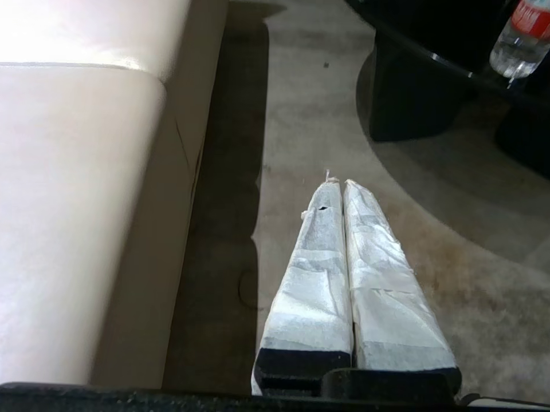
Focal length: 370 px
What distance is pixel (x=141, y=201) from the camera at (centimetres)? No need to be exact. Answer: Somewhere near 41 centimetres.
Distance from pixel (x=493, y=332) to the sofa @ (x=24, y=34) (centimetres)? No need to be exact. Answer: I'd say 95 centimetres.
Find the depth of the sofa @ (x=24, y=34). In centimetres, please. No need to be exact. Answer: That's 54 centimetres.
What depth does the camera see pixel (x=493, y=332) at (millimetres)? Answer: 714 millimetres.
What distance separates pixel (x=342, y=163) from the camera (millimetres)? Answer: Roughly 969 millimetres from the viewpoint.
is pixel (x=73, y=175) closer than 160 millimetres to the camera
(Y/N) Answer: N
